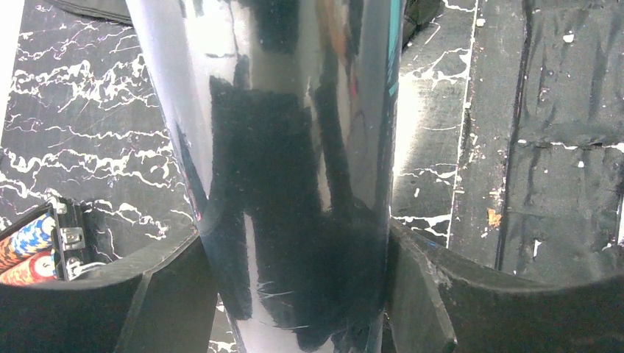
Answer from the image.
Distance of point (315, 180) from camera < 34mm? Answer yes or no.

No.

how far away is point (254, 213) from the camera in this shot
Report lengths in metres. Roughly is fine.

I'd estimate 0.08m.

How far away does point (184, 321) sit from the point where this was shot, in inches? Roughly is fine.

Its depth is about 4in.

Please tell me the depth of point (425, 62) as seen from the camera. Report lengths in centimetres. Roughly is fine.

It's roughly 26cm from the lens.

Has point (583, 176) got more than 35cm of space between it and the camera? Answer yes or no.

No.

